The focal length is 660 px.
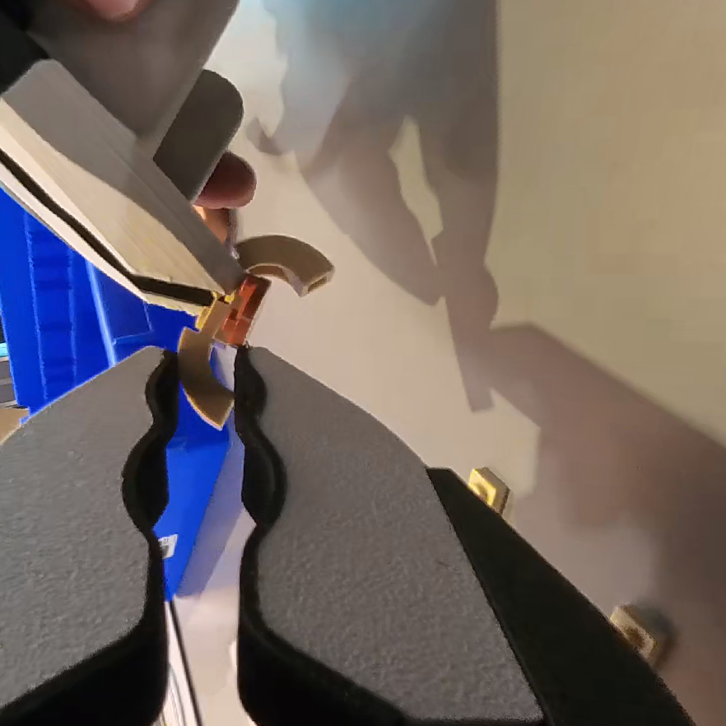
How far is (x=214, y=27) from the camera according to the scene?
0.441 feet

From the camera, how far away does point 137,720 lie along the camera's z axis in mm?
68

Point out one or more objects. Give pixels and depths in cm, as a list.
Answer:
- blue bin (49,305): 45.1 cm

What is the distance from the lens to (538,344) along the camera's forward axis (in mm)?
140

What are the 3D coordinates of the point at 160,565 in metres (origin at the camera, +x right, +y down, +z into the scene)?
(-0.025, 0.024, 0.073)

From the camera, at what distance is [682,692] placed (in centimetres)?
12.0

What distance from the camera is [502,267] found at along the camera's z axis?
146 millimetres

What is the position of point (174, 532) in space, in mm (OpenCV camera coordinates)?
(-120, 106, 384)

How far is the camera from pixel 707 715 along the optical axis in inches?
4.60

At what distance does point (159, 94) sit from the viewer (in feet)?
0.422

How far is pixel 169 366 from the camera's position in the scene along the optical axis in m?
0.116
